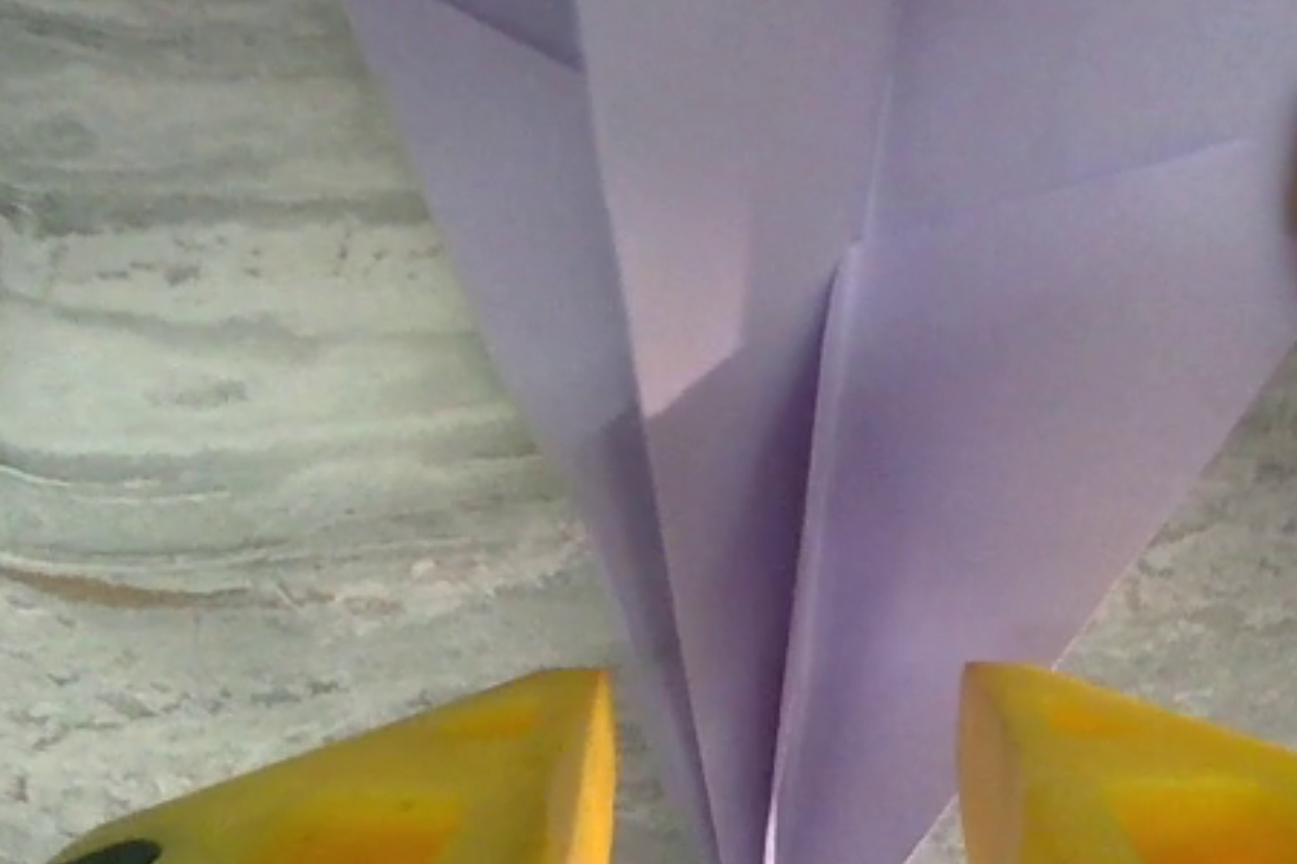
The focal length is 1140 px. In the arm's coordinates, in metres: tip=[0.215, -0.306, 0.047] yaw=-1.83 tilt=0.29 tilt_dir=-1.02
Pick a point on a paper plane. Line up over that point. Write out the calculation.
Paper plane: at (983, 41)
Where the gripper would land: (759, 665)
Offset right in the picture ~ 0.016 m
Offset up in the picture ~ 0.055 m
Picture right, in the arm's axes = (cos(yaw), sin(yaw)) = (cos(-1.83), sin(-1.83)) = (-0.256, -0.967)
Picture up, in the arm's axes = (-sin(yaw), cos(yaw)) = (0.967, -0.256)
Move = offset right * picture right + offset up * picture up = 0.016 * (-0.256, -0.967) + 0.055 * (0.967, -0.256) = (0.049, -0.030) m
Goal = tip + move = (0.215, -0.306) + (0.049, -0.030) = (0.264, -0.336) m
Length of the move = sqrt(0.049**2 + (-0.030)**2) = 0.057 m
Lined up already (within 0.02 m)? 0.057 >= 0.02, so no
